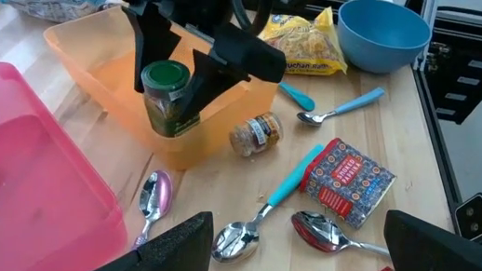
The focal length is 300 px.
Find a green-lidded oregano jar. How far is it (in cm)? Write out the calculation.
Position in the image: (166, 74)
Edge pixels: (161, 61), (177, 135)
Size in pixels = √((177 − 161)² + (135 − 61)²) = 76 px
Actual size ≈ 7.3 cm
Depth = focal length × actual size ÷ size in pixels = 300 × 7.3 ÷ 76 = 28.8 cm
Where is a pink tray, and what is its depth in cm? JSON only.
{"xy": [50, 228], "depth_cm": 29.3}
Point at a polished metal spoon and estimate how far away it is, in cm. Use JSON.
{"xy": [317, 228], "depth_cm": 30.2}
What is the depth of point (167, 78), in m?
0.28
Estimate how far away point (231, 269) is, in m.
0.29
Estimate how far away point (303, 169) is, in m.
0.35
